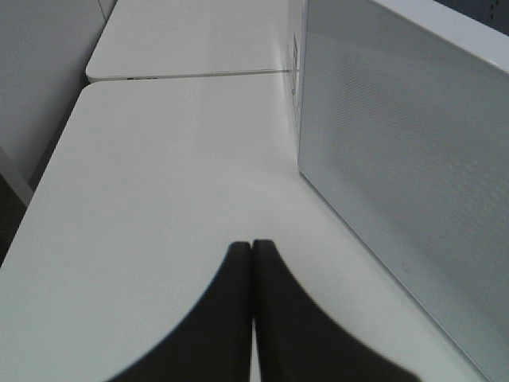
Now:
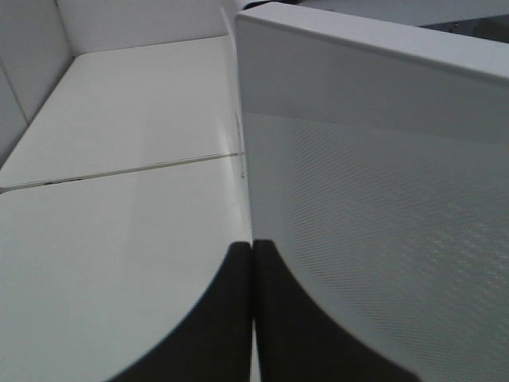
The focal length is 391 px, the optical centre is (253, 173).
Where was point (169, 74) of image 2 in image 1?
out of view
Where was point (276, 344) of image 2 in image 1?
on the gripper
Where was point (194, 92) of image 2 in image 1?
[253, 4]
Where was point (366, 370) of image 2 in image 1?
on the gripper
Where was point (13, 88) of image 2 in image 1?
out of view
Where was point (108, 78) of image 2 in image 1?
out of view
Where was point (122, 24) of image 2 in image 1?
out of view
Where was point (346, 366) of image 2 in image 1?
on the gripper
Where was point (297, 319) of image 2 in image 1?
on the gripper
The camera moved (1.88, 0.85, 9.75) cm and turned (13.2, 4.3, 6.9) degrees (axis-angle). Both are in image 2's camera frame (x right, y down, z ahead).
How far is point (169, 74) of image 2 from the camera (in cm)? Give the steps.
Match in image 1: out of view, so can't triangulate
Depth by eye ≈ 75.9 cm
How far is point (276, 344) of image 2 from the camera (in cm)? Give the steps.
Match in image 1: it moves with the camera, so can't triangulate
Depth by eye ≈ 6.8 cm
